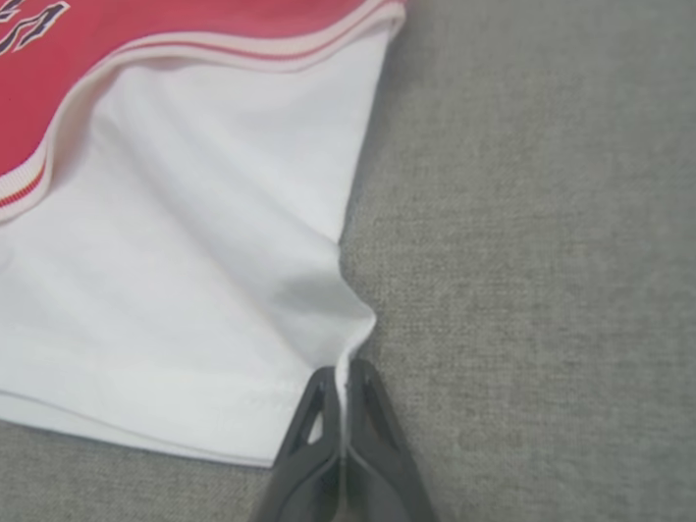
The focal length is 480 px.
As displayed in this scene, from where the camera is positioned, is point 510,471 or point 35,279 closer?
point 510,471

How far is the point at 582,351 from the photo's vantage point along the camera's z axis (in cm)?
8.1

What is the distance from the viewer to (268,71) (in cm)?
13.0

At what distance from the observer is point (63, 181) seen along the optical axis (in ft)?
0.46

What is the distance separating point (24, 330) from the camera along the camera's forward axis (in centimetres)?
11.9

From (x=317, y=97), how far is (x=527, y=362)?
0.08m

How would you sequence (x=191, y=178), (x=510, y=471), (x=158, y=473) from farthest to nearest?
(x=191, y=178) > (x=158, y=473) > (x=510, y=471)

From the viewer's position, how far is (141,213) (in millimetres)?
128

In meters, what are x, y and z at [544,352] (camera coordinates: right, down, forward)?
(0.033, 0.016, 0.083)

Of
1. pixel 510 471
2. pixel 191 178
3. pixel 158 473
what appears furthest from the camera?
pixel 191 178

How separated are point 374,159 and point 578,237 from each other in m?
0.05

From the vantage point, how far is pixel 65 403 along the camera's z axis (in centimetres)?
10.9

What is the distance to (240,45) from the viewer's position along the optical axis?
13.2cm

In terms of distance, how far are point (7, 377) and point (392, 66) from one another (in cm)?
12.1

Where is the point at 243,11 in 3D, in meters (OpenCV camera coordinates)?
(-0.030, -0.071, 0.142)

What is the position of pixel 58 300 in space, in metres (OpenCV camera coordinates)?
(-0.073, 0.010, 0.120)

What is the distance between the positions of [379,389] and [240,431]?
31mm

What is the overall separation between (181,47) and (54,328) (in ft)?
0.27

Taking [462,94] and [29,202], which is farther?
[29,202]

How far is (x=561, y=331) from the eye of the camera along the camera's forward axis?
3.29 inches

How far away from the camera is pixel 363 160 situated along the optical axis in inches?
4.43
